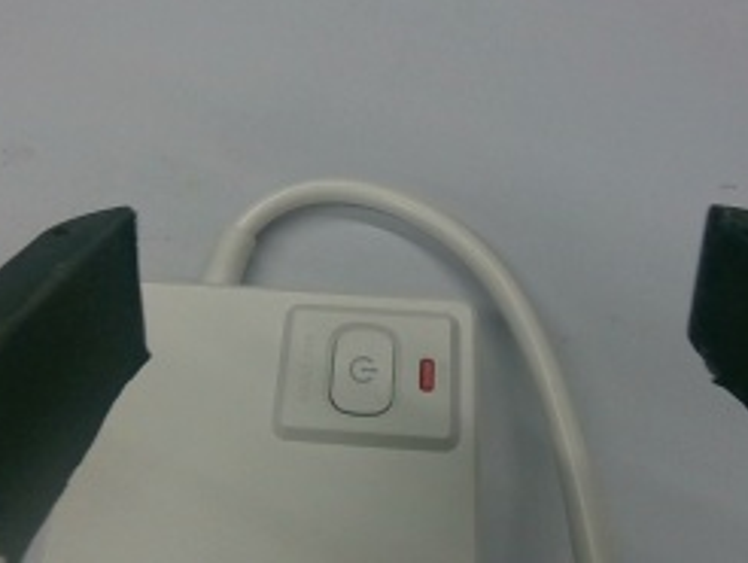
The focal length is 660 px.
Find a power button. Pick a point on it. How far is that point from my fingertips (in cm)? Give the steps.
Where the fingertips would meet: pixel (406, 235), depth ≈ 11.2 cm
Power button: pixel (363, 384), depth ≈ 13.7 cm
Ahead = object depth - fingertip depth = 13.7 - 11.2 = 2.5 cm
Right of the fingertips ≈ -0.7 cm
Down from the fingertips ≈ 3.2 cm
Straight-line distance = sqrt(ahead^2 + right^2 + down^2) = sqrt(2.5^2 + (-0.7)^2 + 3.2^2) = 4.1 cm
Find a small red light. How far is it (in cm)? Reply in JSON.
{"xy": [424, 363], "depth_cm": 13.8}
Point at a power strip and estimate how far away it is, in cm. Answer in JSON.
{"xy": [287, 448], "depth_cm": 13.2}
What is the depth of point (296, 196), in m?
0.184
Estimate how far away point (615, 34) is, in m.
0.216
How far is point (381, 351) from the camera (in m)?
0.140
